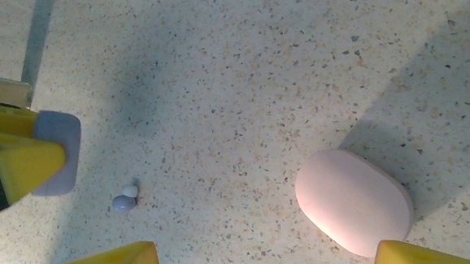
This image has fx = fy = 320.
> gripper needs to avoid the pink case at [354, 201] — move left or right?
left
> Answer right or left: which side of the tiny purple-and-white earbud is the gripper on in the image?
right
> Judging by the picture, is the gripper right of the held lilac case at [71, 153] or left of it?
right
